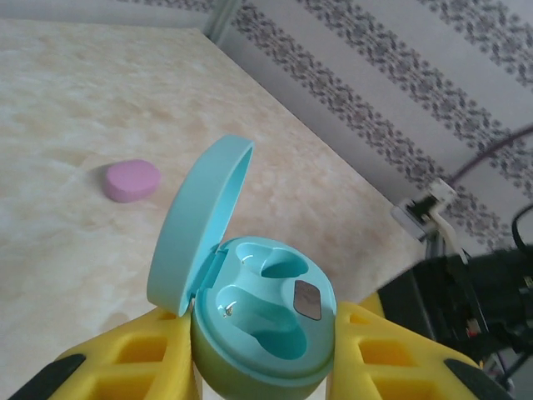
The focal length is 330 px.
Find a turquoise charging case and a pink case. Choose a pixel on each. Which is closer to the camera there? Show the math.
Turquoise charging case: at (266, 321), depth: about 8.7 cm
Pink case: at (132, 179), depth: about 34.3 cm
Comparison: 8.7 < 34.3
Answer: turquoise charging case
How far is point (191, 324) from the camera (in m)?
0.08
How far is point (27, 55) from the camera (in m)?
0.41
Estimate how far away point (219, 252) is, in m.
0.10
